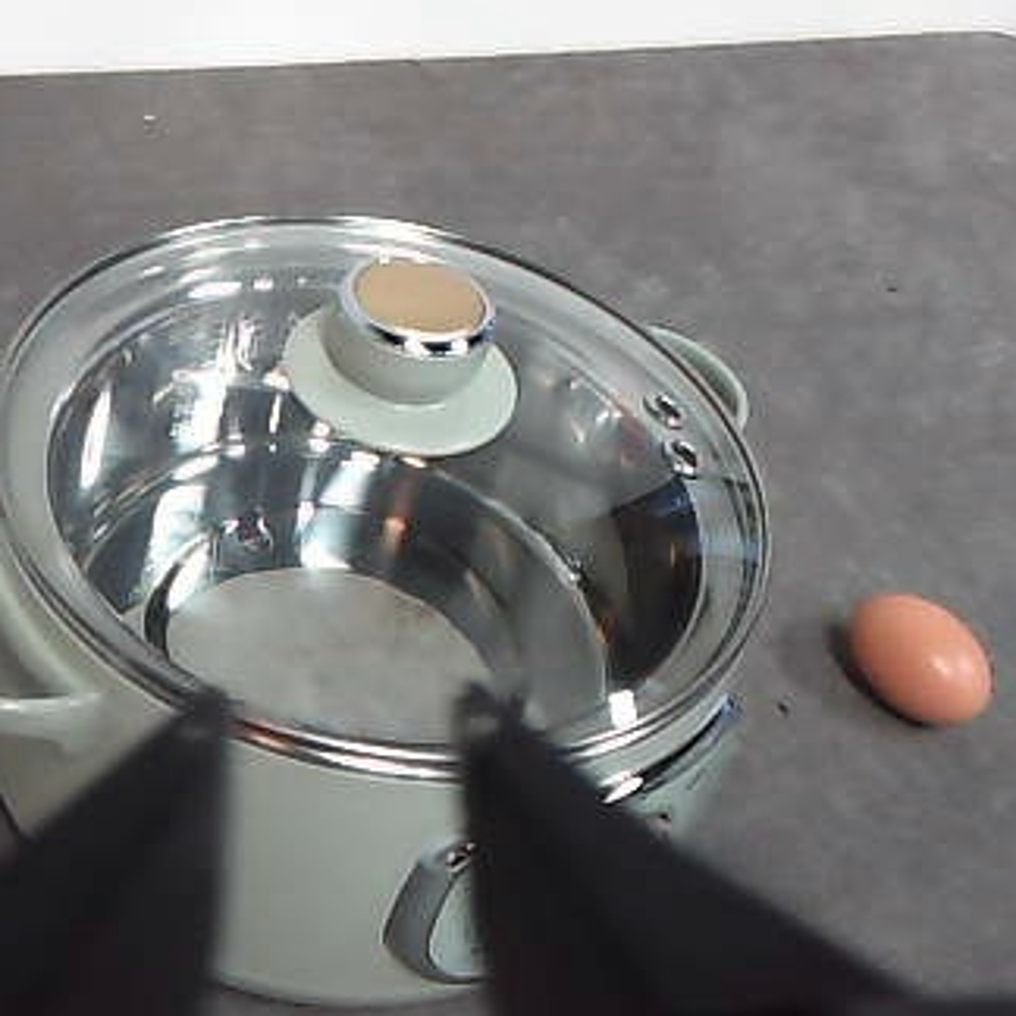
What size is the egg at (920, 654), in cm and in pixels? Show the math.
True size ~ 4.9 cm
Endpoints: (920, 597), (920, 722)
Size in pixels = 722 - 597 = 125 px
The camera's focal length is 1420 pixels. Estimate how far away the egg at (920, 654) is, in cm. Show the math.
Distance = focal length * true size / size in pixels = 1420 * 4.9 / 125 = 55.7 cm
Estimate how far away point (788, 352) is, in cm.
74.6
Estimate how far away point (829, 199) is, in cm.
87.6
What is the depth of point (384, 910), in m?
0.371
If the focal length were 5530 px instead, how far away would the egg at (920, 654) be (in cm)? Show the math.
Distance = focal length * true size / size in pixels = 5530 * 4.9 / 125 = 216.8 cm
